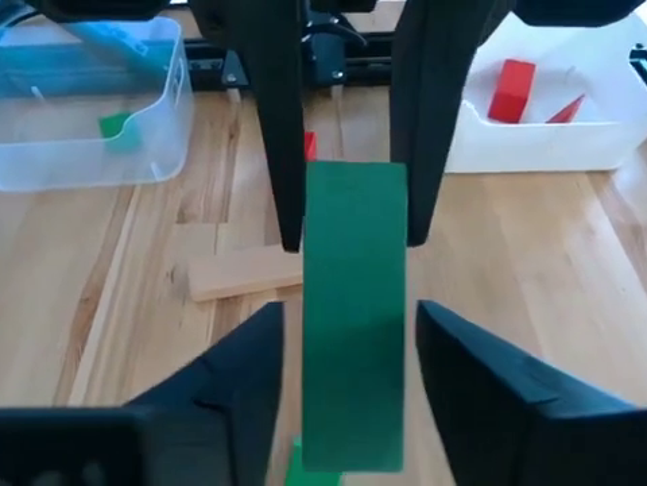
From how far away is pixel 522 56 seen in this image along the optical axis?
1.507ft

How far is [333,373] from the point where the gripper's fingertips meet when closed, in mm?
16

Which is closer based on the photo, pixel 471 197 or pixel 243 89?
pixel 471 197

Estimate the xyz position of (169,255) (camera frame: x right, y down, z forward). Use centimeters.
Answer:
(-12.2, 1.0, 34.3)

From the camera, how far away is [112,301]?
31.9 cm

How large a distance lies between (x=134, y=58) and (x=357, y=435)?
0.447m

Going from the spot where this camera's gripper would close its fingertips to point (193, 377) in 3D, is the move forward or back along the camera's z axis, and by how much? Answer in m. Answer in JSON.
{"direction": "back", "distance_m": 0.043}

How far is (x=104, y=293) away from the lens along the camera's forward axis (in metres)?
0.323

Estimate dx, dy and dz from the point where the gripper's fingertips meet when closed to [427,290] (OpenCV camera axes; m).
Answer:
(0.069, 0.017, 0.216)

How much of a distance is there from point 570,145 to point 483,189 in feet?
0.253

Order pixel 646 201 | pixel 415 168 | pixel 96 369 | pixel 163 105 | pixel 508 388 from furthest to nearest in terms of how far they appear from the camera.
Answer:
pixel 646 201 > pixel 163 105 > pixel 96 369 > pixel 415 168 > pixel 508 388

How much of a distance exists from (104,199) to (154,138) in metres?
0.079

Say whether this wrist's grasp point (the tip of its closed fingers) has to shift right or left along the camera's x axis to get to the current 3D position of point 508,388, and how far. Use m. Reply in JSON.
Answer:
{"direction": "right", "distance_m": 0.020}

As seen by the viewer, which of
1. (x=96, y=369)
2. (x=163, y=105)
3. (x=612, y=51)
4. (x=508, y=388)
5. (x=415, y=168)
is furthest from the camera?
(x=612, y=51)

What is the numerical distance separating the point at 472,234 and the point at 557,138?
10.5 cm

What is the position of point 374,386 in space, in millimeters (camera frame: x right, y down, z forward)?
(11, 32, 98)

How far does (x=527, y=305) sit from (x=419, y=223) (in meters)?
0.234

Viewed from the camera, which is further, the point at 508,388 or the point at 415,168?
the point at 415,168

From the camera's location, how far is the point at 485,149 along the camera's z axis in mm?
366

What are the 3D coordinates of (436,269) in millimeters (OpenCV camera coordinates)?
(86, 20, 336)

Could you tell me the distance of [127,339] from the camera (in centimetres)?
30.1

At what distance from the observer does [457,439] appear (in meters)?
0.083

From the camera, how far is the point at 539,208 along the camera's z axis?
372mm

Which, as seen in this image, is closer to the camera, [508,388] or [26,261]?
[508,388]

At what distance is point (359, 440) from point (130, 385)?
234 mm

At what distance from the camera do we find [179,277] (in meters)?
0.331

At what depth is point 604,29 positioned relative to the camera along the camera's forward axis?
443 millimetres
